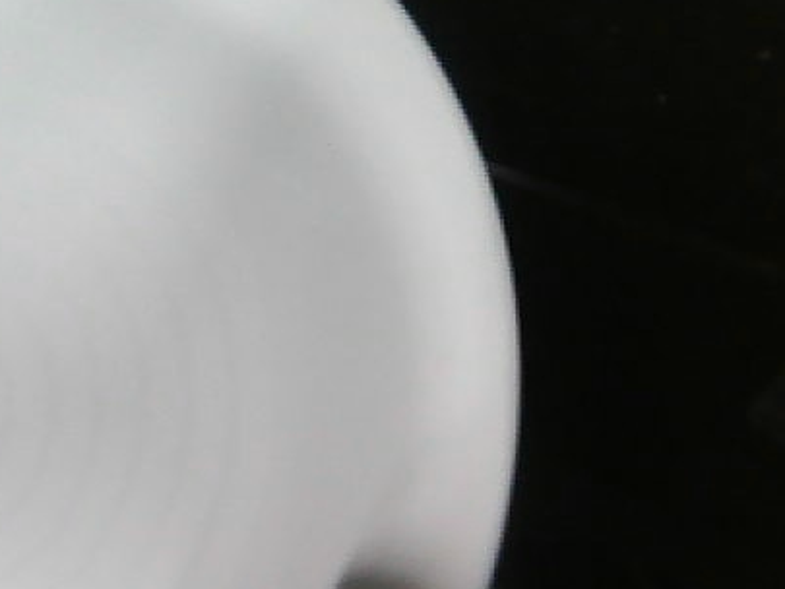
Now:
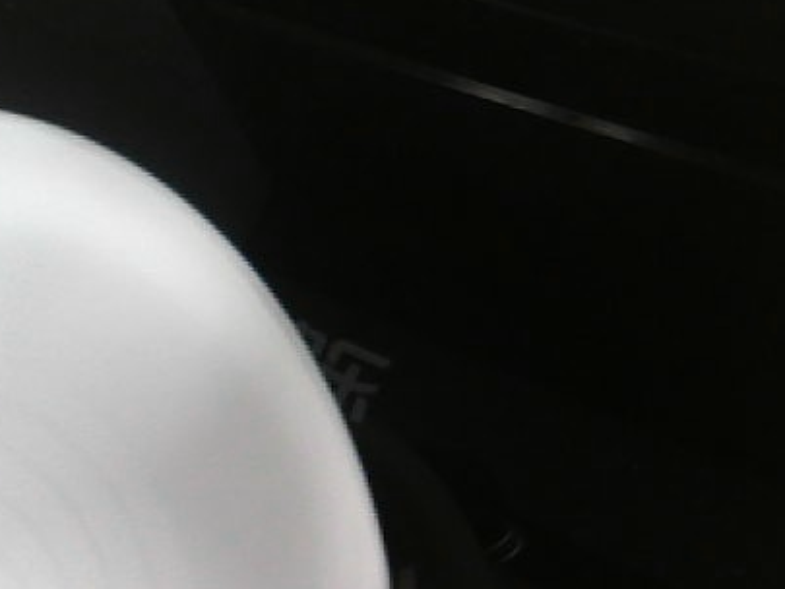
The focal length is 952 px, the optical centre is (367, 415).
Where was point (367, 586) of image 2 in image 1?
moved
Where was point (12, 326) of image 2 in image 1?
out of view
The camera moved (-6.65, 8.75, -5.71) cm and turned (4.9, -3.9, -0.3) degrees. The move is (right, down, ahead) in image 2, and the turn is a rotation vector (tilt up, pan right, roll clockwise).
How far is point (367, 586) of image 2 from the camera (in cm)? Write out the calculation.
Same point in image 1: it moved, so can't triangulate
Depth by eye ≈ 11.7 cm
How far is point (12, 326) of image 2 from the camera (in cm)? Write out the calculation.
Same point in image 1: out of view, so can't triangulate
Depth by eye ≈ 14.3 cm
